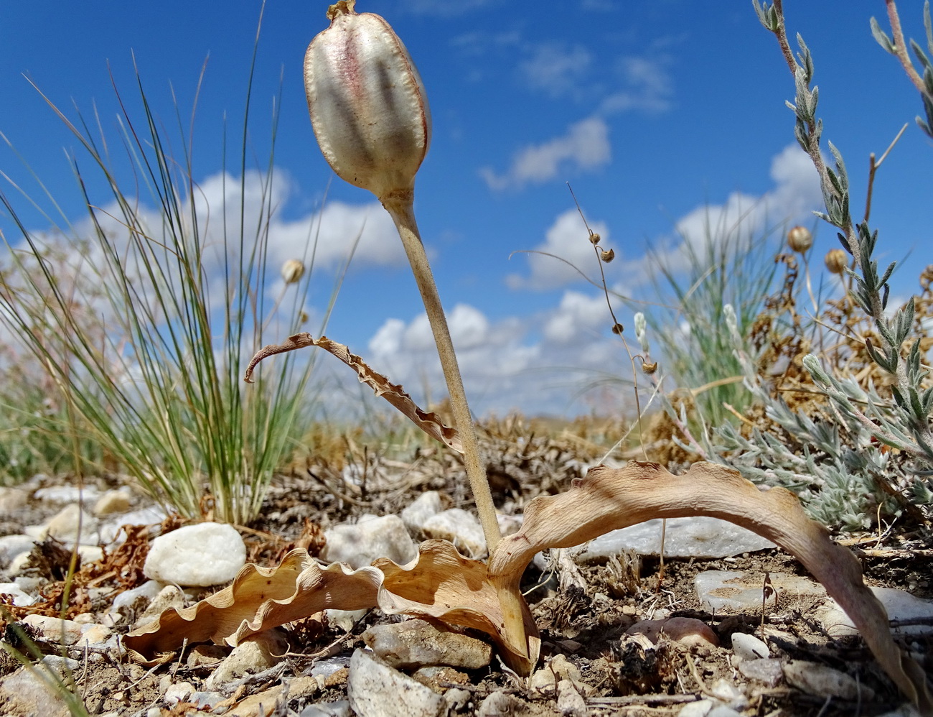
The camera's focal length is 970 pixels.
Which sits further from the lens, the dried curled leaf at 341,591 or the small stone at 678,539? small stone
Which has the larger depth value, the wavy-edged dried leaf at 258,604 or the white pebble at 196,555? white pebble
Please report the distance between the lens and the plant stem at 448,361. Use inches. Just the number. 7.8
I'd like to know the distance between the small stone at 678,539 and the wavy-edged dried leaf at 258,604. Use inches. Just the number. 4.7
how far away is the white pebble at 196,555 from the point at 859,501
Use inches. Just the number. 7.4
